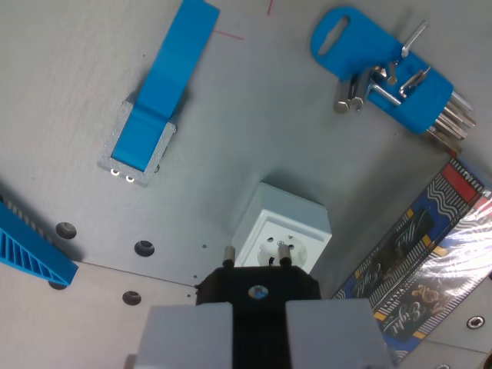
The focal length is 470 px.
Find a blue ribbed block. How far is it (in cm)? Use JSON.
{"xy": [31, 250], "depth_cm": 38.7}
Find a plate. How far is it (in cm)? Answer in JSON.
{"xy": [157, 96], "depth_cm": 32.5}
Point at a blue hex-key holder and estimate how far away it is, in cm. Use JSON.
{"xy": [385, 73], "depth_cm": 33.7}
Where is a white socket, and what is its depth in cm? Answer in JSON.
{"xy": [281, 233], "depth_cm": 35.9}
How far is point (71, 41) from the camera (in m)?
0.34
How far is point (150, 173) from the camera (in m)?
0.34
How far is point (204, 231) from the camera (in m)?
0.41
